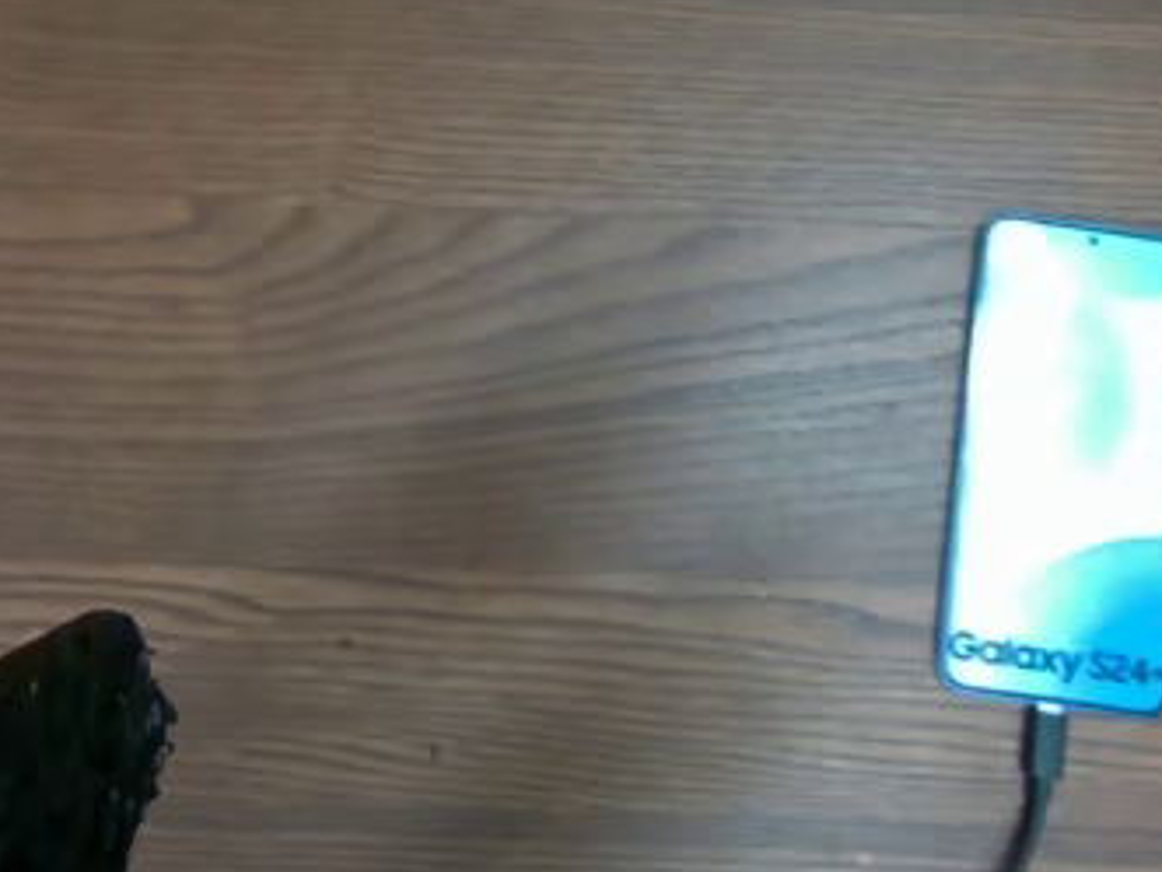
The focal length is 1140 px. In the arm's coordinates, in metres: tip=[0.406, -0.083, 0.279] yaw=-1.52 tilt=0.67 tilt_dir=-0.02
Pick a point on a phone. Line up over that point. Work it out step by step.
Phone: at (1065, 541)
Where the gripper would land: (657, 564)
Gap right in the image: about 0.133 m
Gap up in the image: about 0.008 m
Image right, in the arm's axes = (cos(yaw), sin(yaw)) = (cos(-1.52), sin(-1.52)) = (0.051, -0.999)
Image up, in the arm's axes = (-sin(yaw), cos(yaw)) = (0.999, 0.051)
Move = gap right * image right + gap up * image up = 0.133 * (0.051, -0.999) + 0.008 * (0.999, 0.051) = (0.015, -0.132) m
Target = tip + move = (0.406, -0.083) + (0.015, -0.132) = (0.421, -0.215) m
Length of the move = sqrt(0.015^2 + (-0.132)^2) = 0.133 m
Lined up before the move (within 0.02 m)? 0.133 >= 0.02, so no
